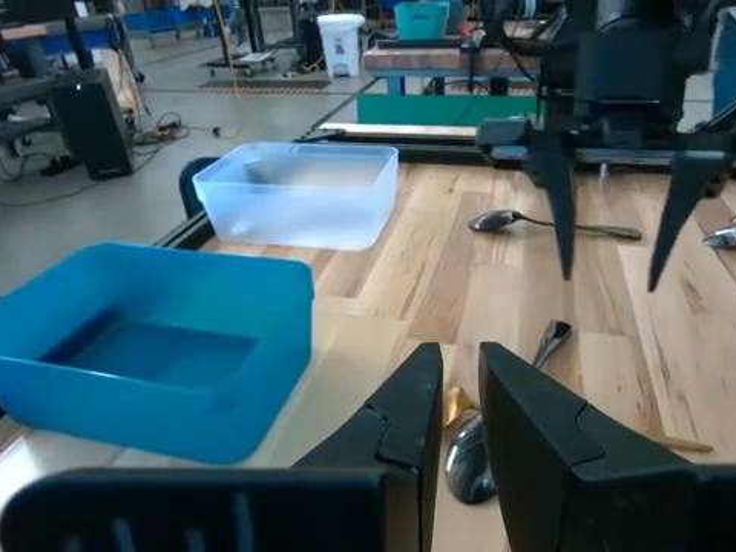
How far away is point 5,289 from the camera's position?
2191 millimetres

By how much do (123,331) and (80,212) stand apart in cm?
280.1

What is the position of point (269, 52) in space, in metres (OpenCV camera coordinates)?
(-1.014, -2.320, 5.292)

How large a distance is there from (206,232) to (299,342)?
0.811 feet

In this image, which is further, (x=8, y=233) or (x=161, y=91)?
(x=161, y=91)

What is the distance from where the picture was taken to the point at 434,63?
1.60 m

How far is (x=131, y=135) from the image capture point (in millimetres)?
3806

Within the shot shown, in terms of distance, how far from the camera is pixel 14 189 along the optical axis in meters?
3.20

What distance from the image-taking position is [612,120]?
10.77 inches

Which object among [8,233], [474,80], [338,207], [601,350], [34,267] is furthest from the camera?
[8,233]

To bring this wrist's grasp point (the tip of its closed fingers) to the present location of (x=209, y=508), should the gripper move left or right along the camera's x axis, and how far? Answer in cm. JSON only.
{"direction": "left", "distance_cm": 3.2}

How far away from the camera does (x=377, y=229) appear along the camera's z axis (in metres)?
0.51

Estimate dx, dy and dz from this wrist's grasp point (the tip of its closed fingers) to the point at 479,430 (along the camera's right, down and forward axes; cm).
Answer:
(4.4, 7.0, 17.6)

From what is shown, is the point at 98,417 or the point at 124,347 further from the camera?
the point at 124,347

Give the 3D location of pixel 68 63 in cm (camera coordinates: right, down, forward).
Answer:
(-216.6, -154.4, 382.8)

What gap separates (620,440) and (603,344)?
32.0 cm

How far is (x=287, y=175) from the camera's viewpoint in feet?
1.97

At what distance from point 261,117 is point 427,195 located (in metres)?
3.71

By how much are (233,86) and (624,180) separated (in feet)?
16.29

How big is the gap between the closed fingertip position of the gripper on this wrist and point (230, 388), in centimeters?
18.2

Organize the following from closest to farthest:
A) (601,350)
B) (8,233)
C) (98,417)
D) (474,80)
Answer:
1. (98,417)
2. (601,350)
3. (474,80)
4. (8,233)

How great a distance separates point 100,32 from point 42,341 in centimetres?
486.0

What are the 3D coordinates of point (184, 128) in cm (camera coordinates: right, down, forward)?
(-139.9, -114.0, 398.2)

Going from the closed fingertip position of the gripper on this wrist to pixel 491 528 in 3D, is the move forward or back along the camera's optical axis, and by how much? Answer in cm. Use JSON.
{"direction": "forward", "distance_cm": 13.3}

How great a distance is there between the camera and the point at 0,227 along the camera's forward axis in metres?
2.73

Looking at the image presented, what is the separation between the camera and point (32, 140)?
3825 mm

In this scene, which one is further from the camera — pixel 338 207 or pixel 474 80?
pixel 474 80
